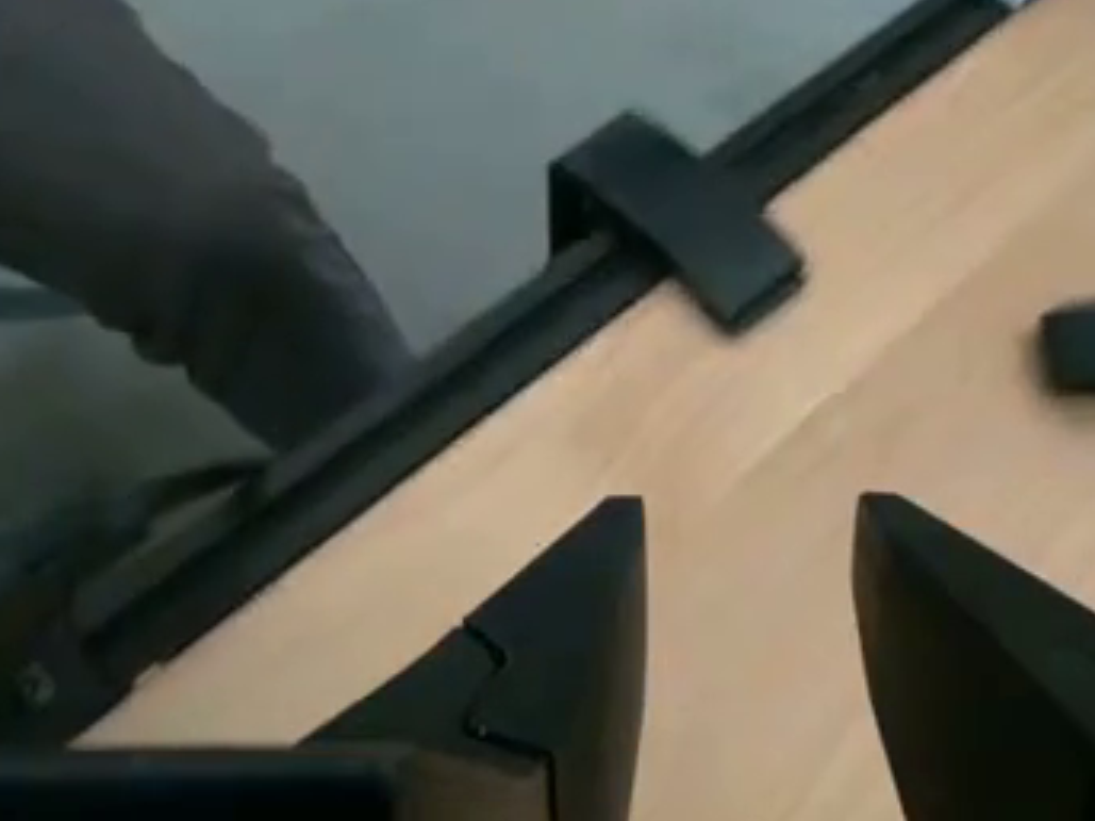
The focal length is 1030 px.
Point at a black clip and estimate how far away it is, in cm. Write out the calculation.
Pixel: (630, 180)
Edge pixels: (556, 162), (801, 280)
Size in the image = sqrt((801 - 556)^2 + (280 - 162)^2) = 272 px
Actual size ≈ 6.1 cm
Depth = focal length * actual size / size in the image = 1030 * 6.1 / 272 = 23.1 cm
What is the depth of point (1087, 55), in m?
0.273
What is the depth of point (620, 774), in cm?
8.3
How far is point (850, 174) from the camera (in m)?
0.249
